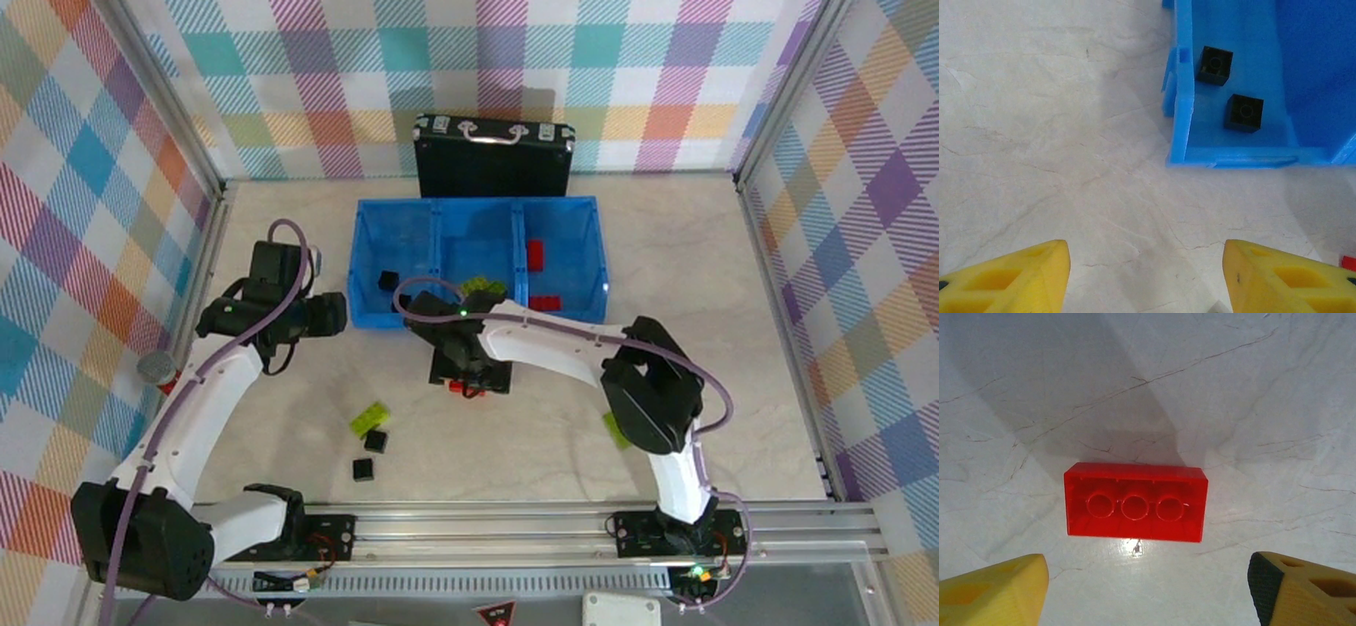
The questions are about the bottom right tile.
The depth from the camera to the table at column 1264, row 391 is 4.8 inches.
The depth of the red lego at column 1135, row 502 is 4.6 inches.
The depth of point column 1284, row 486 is 5.3 inches.
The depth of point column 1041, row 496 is 5.6 inches.
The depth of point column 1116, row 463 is 5.2 inches.
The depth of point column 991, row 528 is 5.9 inches.
